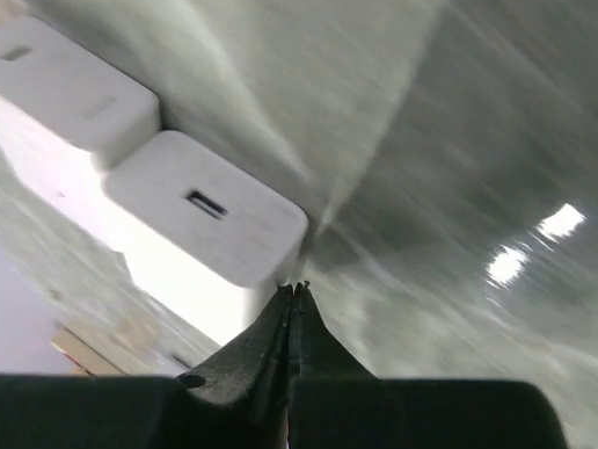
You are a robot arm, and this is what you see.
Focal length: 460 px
> What's the depth to the white adapter at x=209, y=215? No need to be exact. Answer in a sentence.
From where the picture was taken, the white adapter at x=209, y=215 is about 12 cm away.
> distance camera pixel x=504, y=167
No need to be exact. Answer in a sentence.
The distance from the camera to pixel x=504, y=167 is 8 cm.
> Estimate the distance that separates pixel x=540, y=67 and the white adapter at x=209, y=215. No need to be exact. Answer in a sentence.
The vector from pixel x=540, y=67 to the white adapter at x=209, y=215 has a length of 8 cm.
> Depth reading at pixel x=544, y=36? No need to be exact. Answer in a sentence.
In camera coordinates, pixel x=544, y=36 has a depth of 7 cm.
> Please tell me the depth of pixel x=210, y=111 as seen from the camera. No need to be exact. Answer in a sentence.
The z-distance from the camera to pixel x=210, y=111 is 12 cm.
